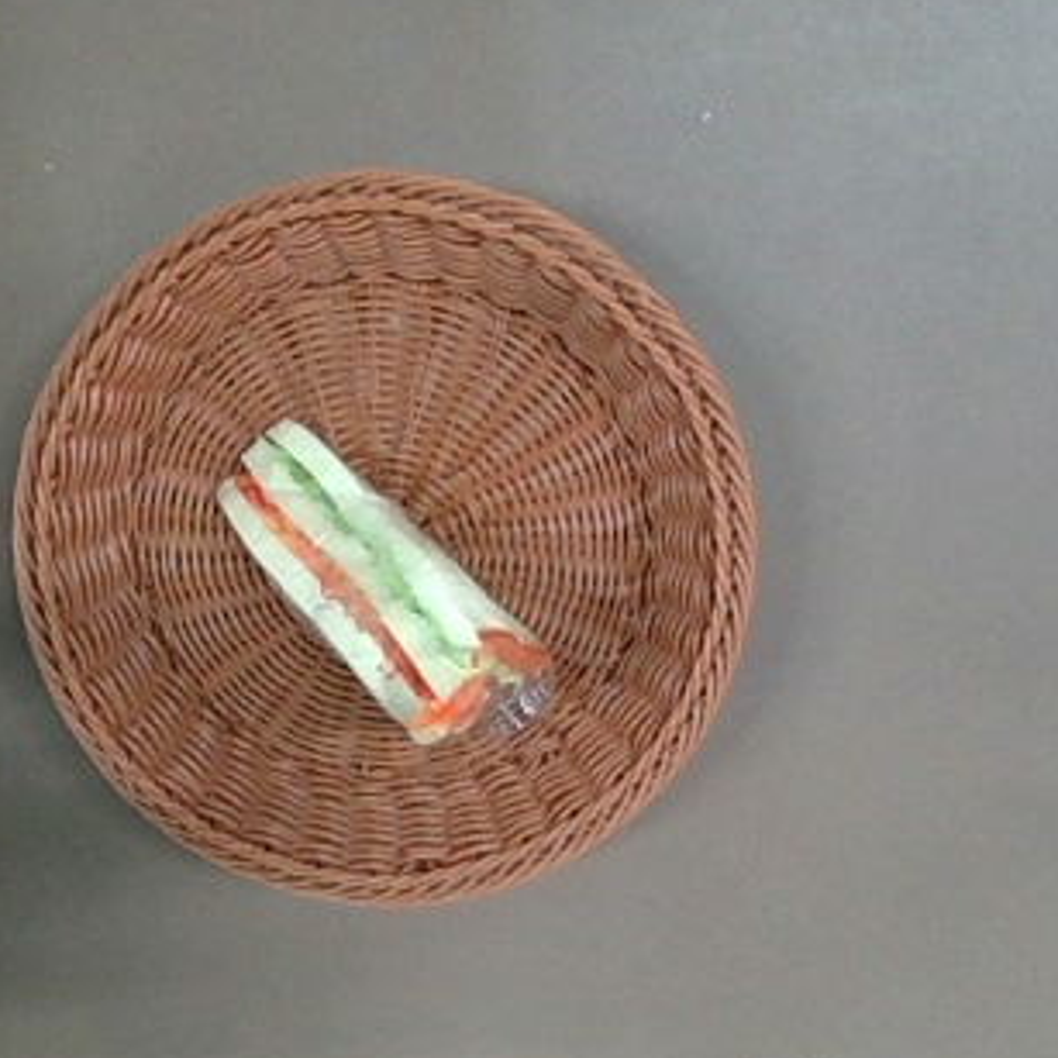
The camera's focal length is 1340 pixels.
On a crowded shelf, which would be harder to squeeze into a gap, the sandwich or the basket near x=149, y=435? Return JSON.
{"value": "the basket"}
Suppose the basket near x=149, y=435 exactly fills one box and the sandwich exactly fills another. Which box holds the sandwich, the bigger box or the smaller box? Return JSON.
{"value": "the smaller box"}
